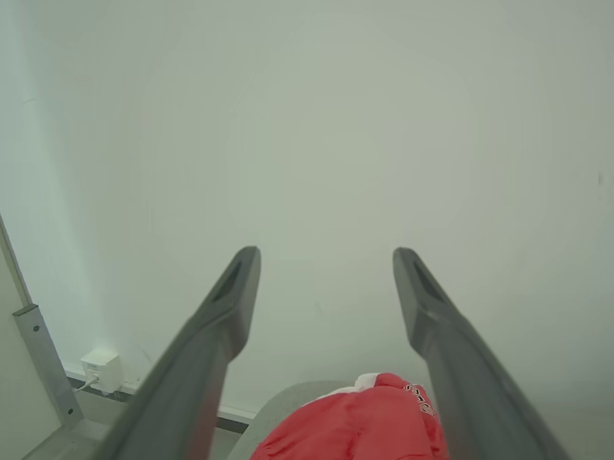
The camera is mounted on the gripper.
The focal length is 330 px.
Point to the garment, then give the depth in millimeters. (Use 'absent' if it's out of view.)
x=354, y=430, 268 millimetres
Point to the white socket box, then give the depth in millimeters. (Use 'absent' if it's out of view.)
x=102, y=370, 769 millimetres
